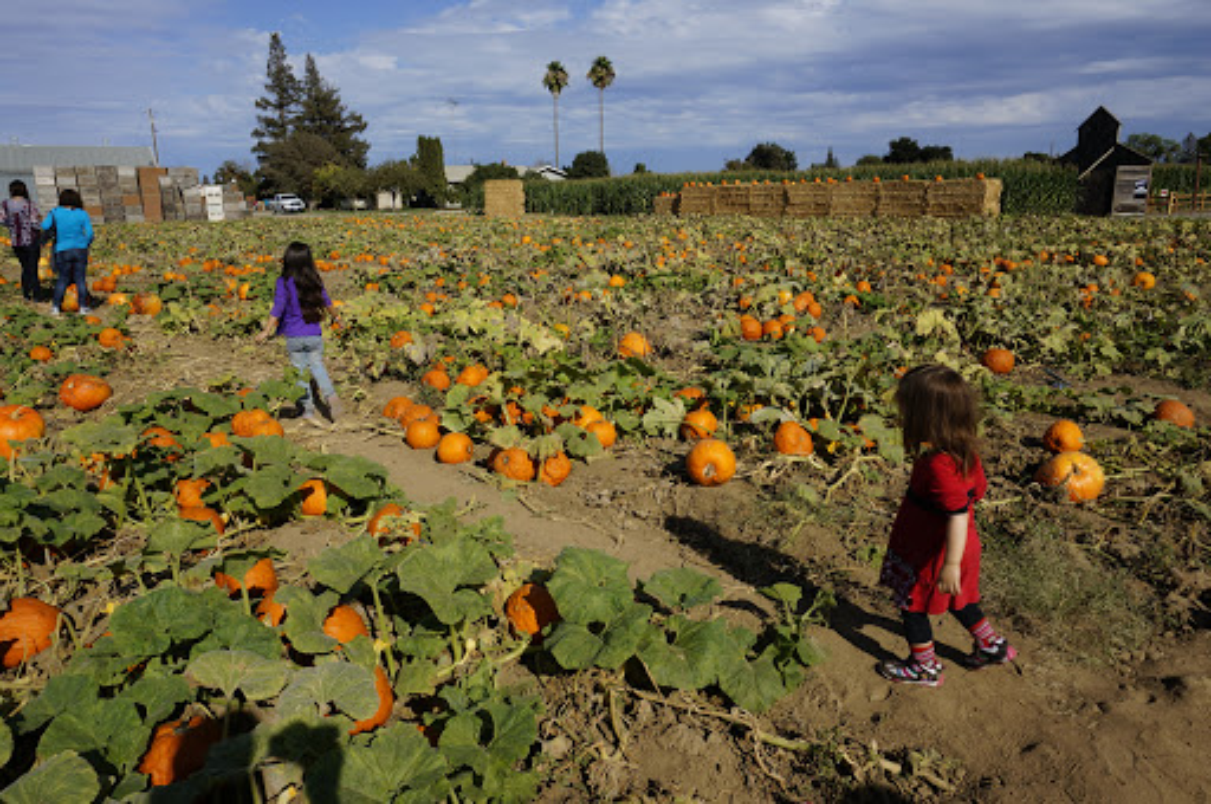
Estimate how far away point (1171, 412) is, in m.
5.498
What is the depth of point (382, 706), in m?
2.751
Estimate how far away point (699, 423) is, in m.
5.562
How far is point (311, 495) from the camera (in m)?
4.371
